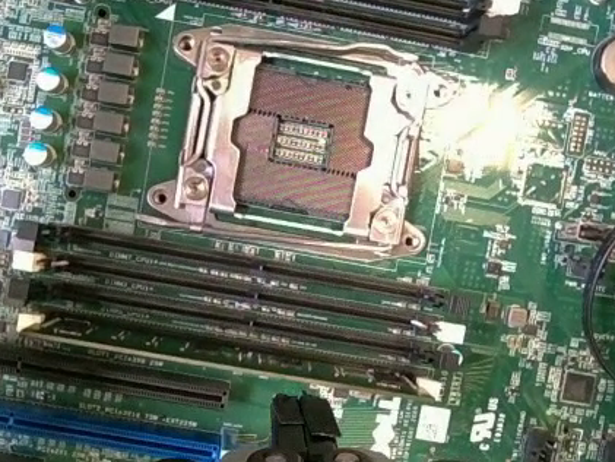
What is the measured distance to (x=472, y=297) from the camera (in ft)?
0.72

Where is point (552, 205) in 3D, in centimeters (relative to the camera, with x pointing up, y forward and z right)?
(0.9, 22.2, 9.1)

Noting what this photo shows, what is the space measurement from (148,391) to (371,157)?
116 millimetres

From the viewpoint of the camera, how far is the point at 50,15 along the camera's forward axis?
0.20 m

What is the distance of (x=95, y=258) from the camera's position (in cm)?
20.2

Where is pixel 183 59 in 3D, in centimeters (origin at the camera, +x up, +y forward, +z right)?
(6.2, 20.7, -4.5)

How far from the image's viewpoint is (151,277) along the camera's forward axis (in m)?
0.20

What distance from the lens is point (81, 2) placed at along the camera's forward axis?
203 mm

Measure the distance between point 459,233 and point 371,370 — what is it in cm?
6.0

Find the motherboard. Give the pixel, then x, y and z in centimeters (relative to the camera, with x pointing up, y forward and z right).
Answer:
(519, 190), at (1.5, 22.1, 7.8)

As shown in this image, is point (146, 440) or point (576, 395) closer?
point (146, 440)

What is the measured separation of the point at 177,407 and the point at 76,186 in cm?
9.0

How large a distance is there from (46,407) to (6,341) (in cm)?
2.8

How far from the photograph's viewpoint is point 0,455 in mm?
200

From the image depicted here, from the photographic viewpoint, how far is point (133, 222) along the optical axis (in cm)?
20.6

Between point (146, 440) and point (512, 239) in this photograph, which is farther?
point (512, 239)

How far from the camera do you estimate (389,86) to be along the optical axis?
0.692 feet
